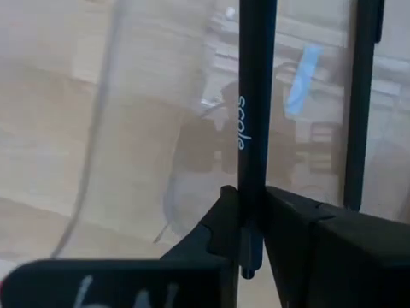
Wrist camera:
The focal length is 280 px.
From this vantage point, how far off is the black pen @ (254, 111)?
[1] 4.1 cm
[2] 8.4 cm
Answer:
2
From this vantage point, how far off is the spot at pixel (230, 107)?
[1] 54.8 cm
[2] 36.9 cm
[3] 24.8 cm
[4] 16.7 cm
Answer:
4
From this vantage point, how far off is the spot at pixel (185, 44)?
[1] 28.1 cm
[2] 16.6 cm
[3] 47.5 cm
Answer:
2
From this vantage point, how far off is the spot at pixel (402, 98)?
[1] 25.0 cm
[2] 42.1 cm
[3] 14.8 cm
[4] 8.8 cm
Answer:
3
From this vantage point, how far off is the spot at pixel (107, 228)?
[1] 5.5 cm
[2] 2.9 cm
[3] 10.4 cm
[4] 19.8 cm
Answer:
4
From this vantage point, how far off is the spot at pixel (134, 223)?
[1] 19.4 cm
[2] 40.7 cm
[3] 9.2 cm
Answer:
1
